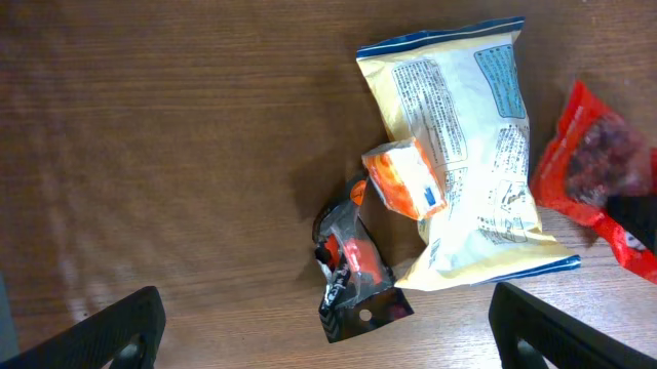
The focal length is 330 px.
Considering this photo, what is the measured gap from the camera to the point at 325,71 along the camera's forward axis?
280 mm

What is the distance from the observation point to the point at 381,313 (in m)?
0.274

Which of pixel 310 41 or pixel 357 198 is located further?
pixel 310 41

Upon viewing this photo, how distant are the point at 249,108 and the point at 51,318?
0.821 ft

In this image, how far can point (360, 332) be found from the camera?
0.884 feet

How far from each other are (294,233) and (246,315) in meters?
0.086

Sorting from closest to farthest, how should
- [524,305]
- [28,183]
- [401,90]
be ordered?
[524,305]
[401,90]
[28,183]

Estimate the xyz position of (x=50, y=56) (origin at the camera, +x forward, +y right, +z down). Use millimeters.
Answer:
(265, -223, -103)

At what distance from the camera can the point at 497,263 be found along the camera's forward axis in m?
0.256

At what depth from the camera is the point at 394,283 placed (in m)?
0.283

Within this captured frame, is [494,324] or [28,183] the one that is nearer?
[494,324]

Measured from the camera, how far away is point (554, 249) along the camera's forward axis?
262 mm

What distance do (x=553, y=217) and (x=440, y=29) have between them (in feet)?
0.656

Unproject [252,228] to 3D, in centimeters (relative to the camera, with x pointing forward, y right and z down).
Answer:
(28.9, -6.7, 3.7)

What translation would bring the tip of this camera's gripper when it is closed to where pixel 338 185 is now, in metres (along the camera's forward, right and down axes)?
(0.195, 0.009, -0.034)

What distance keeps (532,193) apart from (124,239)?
0.359 m

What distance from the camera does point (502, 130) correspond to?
0.255 metres

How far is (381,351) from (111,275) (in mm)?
250

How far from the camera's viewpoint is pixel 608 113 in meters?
0.277

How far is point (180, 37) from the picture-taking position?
27.0 cm

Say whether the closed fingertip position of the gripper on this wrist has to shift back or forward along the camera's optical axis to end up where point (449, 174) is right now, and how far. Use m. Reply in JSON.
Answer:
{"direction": "forward", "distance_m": 0.159}

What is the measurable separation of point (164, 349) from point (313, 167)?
20.9 centimetres

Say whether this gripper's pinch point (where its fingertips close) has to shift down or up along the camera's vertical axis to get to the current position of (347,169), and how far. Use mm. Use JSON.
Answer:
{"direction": "up", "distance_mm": 47}

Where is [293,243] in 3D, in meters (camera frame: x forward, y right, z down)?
(0.293, -0.031, 0.051)

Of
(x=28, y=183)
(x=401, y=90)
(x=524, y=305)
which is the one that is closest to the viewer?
(x=524, y=305)

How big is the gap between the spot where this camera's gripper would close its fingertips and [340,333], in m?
0.192

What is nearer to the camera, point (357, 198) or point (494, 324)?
point (494, 324)
